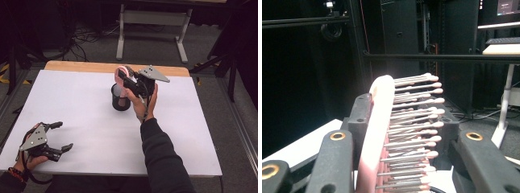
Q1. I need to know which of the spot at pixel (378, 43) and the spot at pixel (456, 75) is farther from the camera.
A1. spot at pixel (456, 75)

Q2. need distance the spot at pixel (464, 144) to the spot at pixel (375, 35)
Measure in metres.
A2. 1.33

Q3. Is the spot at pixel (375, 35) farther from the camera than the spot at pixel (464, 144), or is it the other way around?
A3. spot at pixel (375, 35)

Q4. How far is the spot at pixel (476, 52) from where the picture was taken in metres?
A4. 1.37

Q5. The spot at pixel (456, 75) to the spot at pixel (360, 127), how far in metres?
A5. 1.74

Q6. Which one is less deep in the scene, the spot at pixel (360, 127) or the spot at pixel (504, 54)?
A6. spot at pixel (360, 127)

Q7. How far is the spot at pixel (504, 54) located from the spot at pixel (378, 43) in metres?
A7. 0.81

